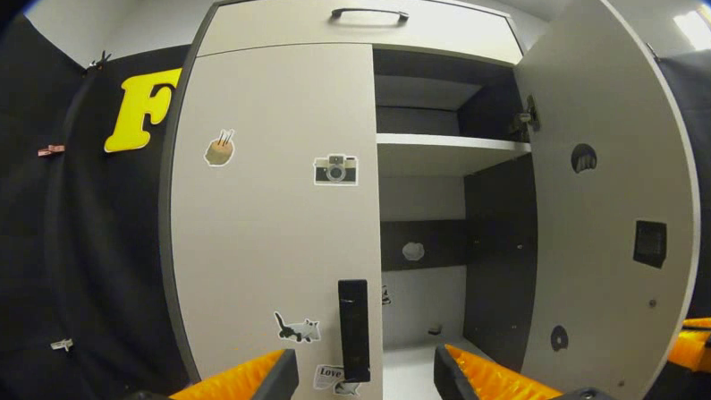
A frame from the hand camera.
Operator: Does the white shelf at column 452, row 143 fall at a range of less than 700 millimeters from the camera? (yes/no)
Robot: yes
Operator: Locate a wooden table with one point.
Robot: This photo doesn't show any wooden table.
Operator: Is a black vertical handle in the frame? (yes/no)
Robot: yes
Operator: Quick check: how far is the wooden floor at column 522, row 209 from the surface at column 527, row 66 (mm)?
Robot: The camera can't see the wooden floor from here.
Operator: Give the pixel coordinates of a white bottom board.
Robot: column 411, row 379
